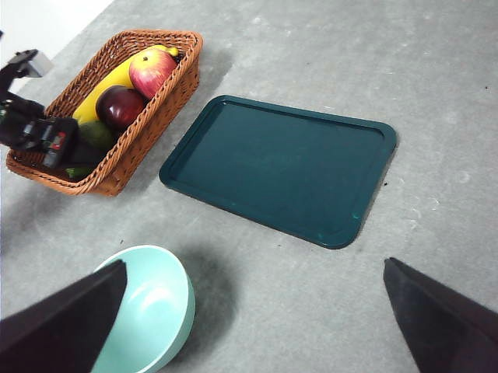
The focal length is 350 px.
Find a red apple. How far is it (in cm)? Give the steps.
Pixel: (152, 70)
Edges: (134, 88), (163, 50)
Span in pixels = √((163 − 134)² + (88 − 50)²) = 48 px
Physical span ≈ 6.8 cm
Depth = focal length × physical span / span in pixels = 350 × 6.8 / 48 = 49.6 cm
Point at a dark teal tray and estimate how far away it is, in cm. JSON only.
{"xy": [280, 167], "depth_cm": 41.4}
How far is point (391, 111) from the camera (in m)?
0.417
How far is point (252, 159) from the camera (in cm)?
43.3
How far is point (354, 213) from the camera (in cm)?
35.1
